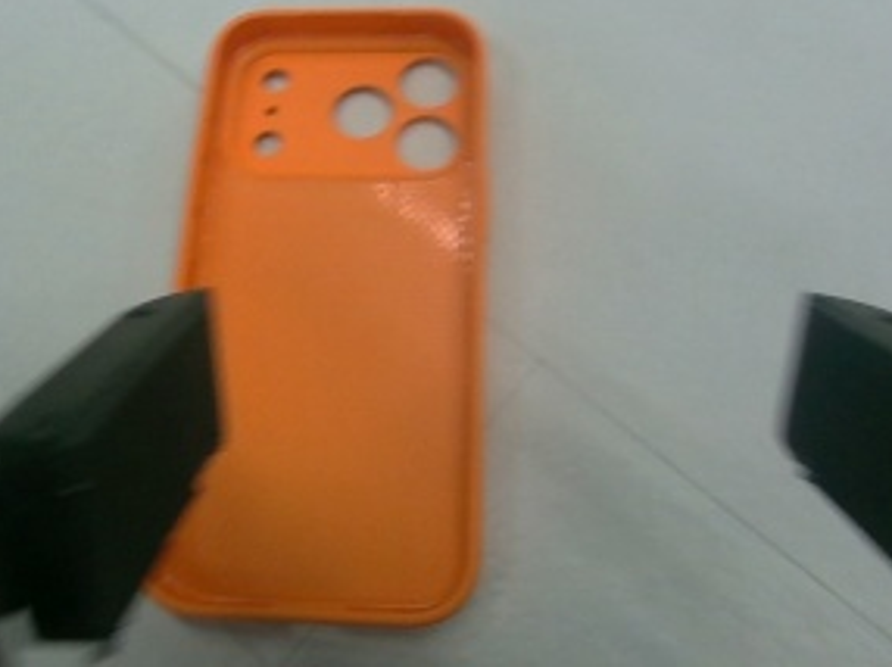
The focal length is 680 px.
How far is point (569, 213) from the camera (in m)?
0.178
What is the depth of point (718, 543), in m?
0.151
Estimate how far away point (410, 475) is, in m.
0.158
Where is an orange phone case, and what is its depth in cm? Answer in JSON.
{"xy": [325, 534], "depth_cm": 15.5}
